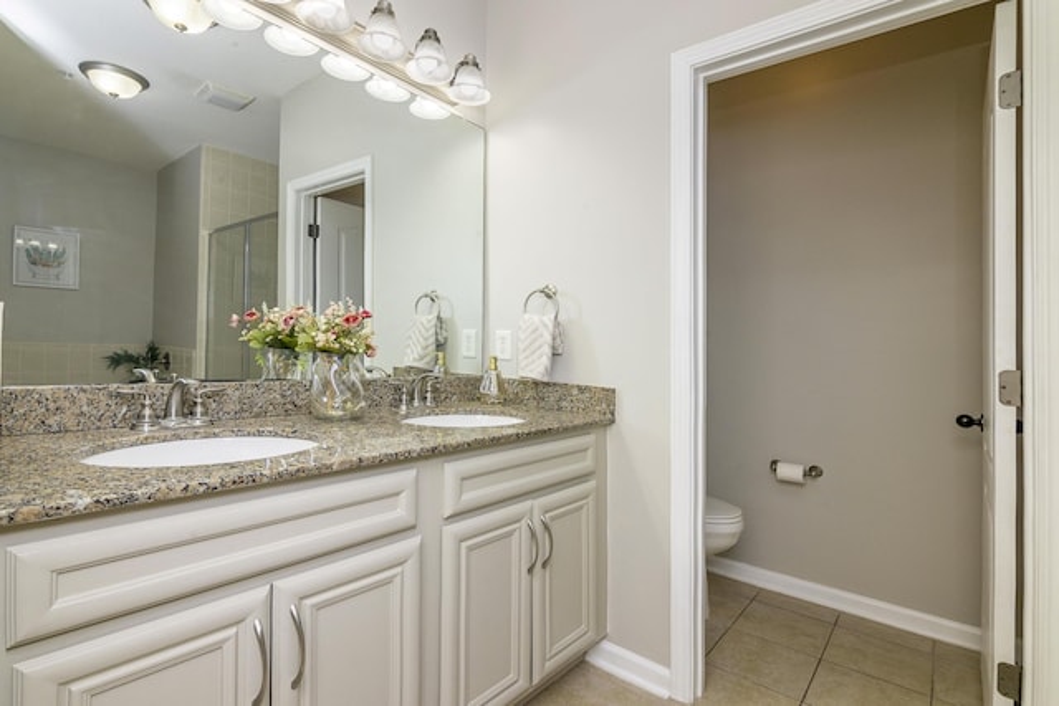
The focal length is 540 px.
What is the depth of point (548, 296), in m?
1.925
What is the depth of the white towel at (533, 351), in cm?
185.2
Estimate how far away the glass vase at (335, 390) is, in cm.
151.1
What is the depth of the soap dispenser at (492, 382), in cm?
197.4
